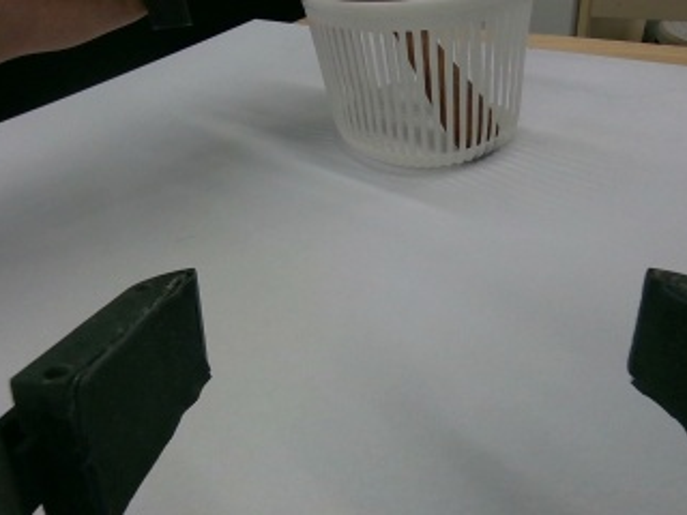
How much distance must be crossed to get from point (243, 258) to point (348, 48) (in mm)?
124

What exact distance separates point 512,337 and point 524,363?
0.50 inches

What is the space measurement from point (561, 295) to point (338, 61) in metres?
0.173

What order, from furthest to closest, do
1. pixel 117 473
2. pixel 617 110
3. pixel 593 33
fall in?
1. pixel 593 33
2. pixel 617 110
3. pixel 117 473

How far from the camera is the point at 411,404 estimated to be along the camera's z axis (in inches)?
6.54

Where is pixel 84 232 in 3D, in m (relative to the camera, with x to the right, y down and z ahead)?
(-0.160, -0.015, 0.300)

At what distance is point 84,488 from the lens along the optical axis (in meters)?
0.063

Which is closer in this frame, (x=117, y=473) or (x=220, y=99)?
(x=117, y=473)

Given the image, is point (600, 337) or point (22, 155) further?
point (22, 155)

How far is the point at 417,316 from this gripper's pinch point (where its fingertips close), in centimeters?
8.8

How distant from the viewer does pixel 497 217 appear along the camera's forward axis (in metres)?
0.234

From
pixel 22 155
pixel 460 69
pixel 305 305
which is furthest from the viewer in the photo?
pixel 22 155

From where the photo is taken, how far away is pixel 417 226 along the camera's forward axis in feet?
0.793

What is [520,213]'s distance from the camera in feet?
0.766

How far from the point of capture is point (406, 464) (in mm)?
150

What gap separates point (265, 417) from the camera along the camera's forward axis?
0.175m

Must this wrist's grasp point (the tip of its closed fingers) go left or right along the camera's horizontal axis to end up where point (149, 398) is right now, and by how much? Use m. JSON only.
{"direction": "left", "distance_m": 0.047}

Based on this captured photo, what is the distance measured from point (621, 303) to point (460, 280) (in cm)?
6.6

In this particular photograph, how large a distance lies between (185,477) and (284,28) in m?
0.560

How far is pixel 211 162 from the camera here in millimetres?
344

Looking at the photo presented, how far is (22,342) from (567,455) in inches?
9.59

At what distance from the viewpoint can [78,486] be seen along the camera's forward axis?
0.062 meters

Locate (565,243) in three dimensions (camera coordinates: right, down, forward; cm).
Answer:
(10.4, -0.7, 21.1)

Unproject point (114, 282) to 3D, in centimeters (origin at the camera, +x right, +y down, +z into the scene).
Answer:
(-12.1, 1.3, 25.6)

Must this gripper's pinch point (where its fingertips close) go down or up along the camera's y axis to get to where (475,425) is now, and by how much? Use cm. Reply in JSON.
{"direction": "down", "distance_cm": 5.1}

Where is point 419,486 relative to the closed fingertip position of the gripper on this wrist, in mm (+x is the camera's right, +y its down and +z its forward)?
(8, 65, 33)

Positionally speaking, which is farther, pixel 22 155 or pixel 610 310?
pixel 22 155
